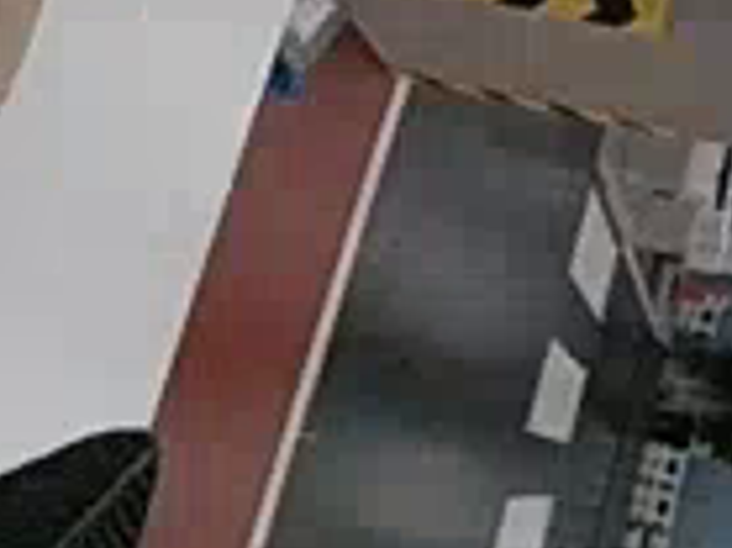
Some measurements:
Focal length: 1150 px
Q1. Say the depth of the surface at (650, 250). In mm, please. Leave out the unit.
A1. 9440

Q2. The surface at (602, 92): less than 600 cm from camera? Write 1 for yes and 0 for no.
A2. 1

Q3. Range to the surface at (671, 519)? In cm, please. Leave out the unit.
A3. 1218.0

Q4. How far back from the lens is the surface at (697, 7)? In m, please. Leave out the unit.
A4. 2.177

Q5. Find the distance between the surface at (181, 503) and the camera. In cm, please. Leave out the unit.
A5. 266.7

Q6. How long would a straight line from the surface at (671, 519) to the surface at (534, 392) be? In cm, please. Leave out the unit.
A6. 642.1

